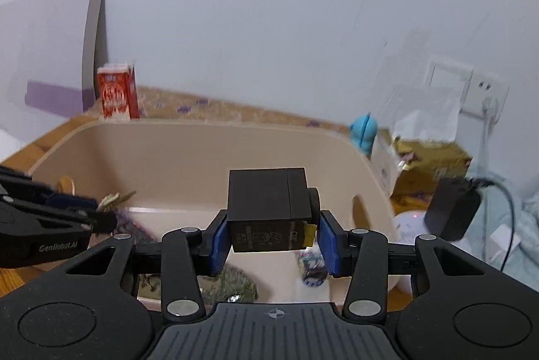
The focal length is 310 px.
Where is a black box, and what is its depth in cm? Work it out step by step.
Pixel: (268, 207)
Opposite edges: (227, 211), (318, 208)
Size in pixels = sqrt((318 - 227)^2 + (211 - 208)^2) = 91 px
True size: about 4.0 cm
Depth = focal length * true size / size in pixels = 310 * 4.0 / 91 = 13.6 cm
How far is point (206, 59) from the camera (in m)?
0.656
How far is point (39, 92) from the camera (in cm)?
76.2
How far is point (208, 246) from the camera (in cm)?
10.0
